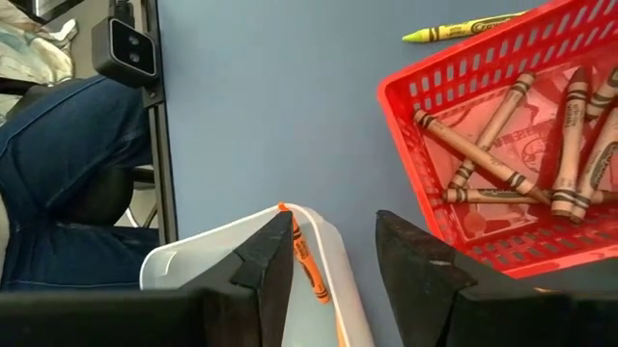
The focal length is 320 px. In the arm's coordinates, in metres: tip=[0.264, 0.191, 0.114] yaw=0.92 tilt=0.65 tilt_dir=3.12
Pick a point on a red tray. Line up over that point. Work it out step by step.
Red tray: at (454, 208)
Where the gripper would land: (393, 224)
Error right in the picture ≈ 0.039 m
Error up in the picture ≈ 0.010 m
Picture right, in the arm's axes = (cos(yaw), sin(yaw)) = (cos(0.92), sin(0.92)) = (0.606, 0.796)
Picture up, in the arm's axes = (-sin(yaw), cos(yaw)) = (-0.796, 0.606)
Move = error right × picture right + error up × picture up = 0.039 × (0.606, 0.796) + 0.010 × (-0.796, 0.606) = (0.016, 0.037) m
New position = tip + move = (0.264, 0.191) + (0.016, 0.037) = (0.280, 0.228) m
Distance to move = √(0.016² + 0.037²) = 0.040 m
Lined up to begin with (within 0.02 m)? 0.040 ≥ 0.02, so no
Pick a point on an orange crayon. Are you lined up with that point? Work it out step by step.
Orange crayon: at (308, 262)
Where the gripper would land: (393, 224)
Error right in the picture ≈ -0.044 m
Error up in the picture ≈ -0.023 m
Picture right, in the arm's axes = (cos(yaw), sin(yaw)) = (cos(0.92), sin(0.92)) = (0.606, 0.796)
Picture up, in the arm's axes = (-sin(yaw), cos(yaw)) = (-0.796, 0.606)
Move = error right × picture right + error up × picture up = -0.044 × (0.606, 0.796) + (-0.023) × (-0.796, 0.606) = (-0.008, -0.049) m
New position = tip + move = (0.264, 0.191) + (-0.008, -0.049) = (0.256, 0.142) m
Distance to move = √((-0.008)² + (-0.049)²) = 0.050 m
Lined up (within 0.02 m)? 0.050 ≥ 0.02, so no
